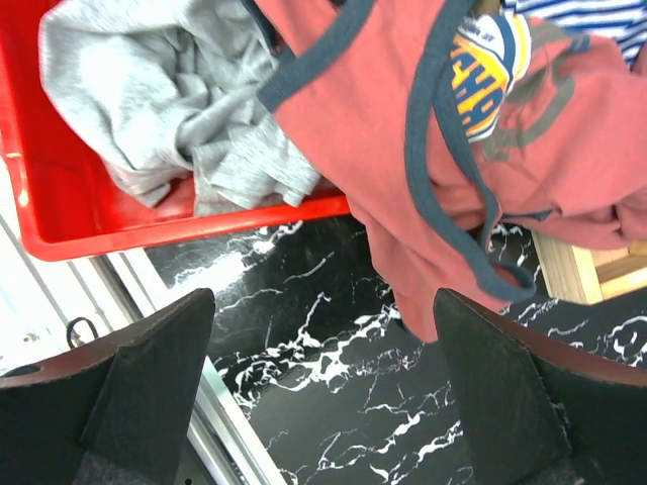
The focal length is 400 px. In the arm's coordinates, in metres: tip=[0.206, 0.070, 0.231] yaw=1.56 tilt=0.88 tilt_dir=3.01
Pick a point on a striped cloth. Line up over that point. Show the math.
Striped cloth: pixel (617, 19)
Spot straight below the gripper: (292, 268)
Gap right in the picture ~ 0.209 m
Gap up in the picture ~ 0.168 m
Picture right, in the arm's axes = (cos(yaw), sin(yaw)) = (cos(1.56), sin(1.56)) = (0.011, 1.000)
Picture up, in the arm's axes = (-sin(yaw), cos(yaw)) = (-1.000, 0.011)
Move = gap right * picture right + gap up * picture up = 0.209 * (0.011, 1.000) + 0.168 * (-1.000, 0.011) = (-0.166, 0.211) m
New position = tip + move = (0.206, 0.070) + (-0.166, 0.211) = (0.040, 0.281) m
Distance to move = sqrt((-0.166)**2 + 0.211**2) = 0.268 m
Lined up before moving (within 0.02 m)? 0.268 >= 0.02, so no
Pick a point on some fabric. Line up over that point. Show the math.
Fabric: pixel (154, 81)
Spot straight below the gripper: (292, 268)
Gap right in the picture ~ -0.104 m
Gap up in the picture ~ 0.143 m
Picture right, in the arm's axes = (cos(yaw), sin(yaw)) = (cos(1.56), sin(1.56)) = (0.011, 1.000)
Picture up, in the arm's axes = (-sin(yaw), cos(yaw)) = (-1.000, 0.011)
Move = gap right * picture right + gap up * picture up = -0.104 * (0.011, 1.000) + 0.143 * (-1.000, 0.011) = (-0.144, -0.102) m
New position = tip + move = (0.206, 0.070) + (-0.144, -0.102) = (0.062, -0.032) m
Distance to move = sqrt((-0.144)**2 + (-0.102)**2) = 0.176 m
Lined up before moving (within 0.02 m)? 0.176 >= 0.02, so no
